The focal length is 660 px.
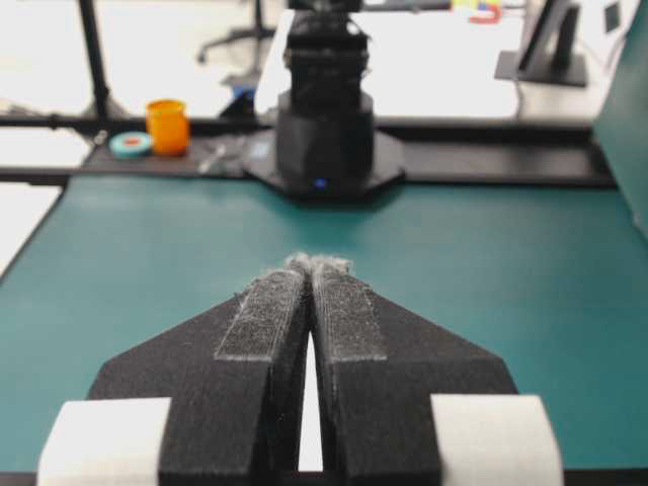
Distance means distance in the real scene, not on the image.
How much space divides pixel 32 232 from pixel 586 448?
1.827 ft

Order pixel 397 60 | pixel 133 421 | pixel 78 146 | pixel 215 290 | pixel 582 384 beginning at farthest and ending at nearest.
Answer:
pixel 397 60, pixel 78 146, pixel 215 290, pixel 582 384, pixel 133 421

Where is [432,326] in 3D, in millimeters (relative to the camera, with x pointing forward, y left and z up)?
(102, -18, -11)

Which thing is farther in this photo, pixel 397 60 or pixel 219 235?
pixel 397 60

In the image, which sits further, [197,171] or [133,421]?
[197,171]

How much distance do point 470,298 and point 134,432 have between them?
564 mm

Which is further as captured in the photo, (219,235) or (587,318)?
(219,235)

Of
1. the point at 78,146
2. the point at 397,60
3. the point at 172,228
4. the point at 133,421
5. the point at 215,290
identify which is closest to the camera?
the point at 133,421

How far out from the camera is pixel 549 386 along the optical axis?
1.710 ft

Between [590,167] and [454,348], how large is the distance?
32.32 inches

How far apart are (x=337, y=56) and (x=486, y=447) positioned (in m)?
0.633

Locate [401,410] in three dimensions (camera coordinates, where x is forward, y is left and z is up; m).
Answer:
(0.078, -0.010, -0.019)

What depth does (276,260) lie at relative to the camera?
0.661 m

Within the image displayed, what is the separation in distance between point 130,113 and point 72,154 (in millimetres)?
125

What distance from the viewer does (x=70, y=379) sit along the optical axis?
0.514m

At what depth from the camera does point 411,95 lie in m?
1.085

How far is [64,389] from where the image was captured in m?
0.506

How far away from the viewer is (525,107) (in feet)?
3.456

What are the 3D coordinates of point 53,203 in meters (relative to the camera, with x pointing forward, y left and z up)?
(0.732, 0.297, 0.055)

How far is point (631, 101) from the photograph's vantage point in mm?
752

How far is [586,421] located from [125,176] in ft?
1.904

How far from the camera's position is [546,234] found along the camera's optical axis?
0.717 m

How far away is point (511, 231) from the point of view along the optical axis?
721 mm
